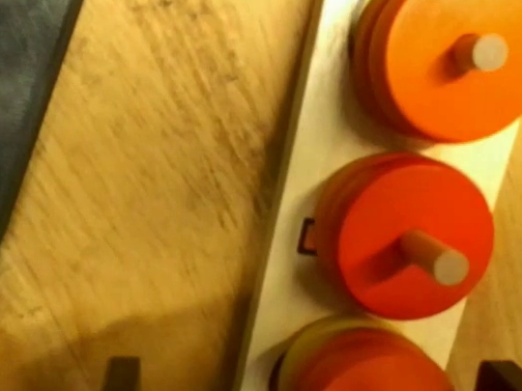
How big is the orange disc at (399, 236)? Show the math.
Actual span ≈ 3.8 cm
Edge pixels: (314, 236), (493, 236)
Span in pixels = 493 - 314 = 179 px
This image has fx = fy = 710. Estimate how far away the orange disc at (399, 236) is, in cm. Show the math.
Distance = focal length × actual span / span in pixels = 710 × 3.8 / 179 = 15.1 cm
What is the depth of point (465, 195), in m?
0.152
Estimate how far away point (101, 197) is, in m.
0.179
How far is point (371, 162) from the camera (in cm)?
16.2
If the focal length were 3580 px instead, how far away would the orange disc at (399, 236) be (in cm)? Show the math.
Distance = focal length × actual span / span in pixels = 3580 × 3.8 / 179 = 76.0 cm
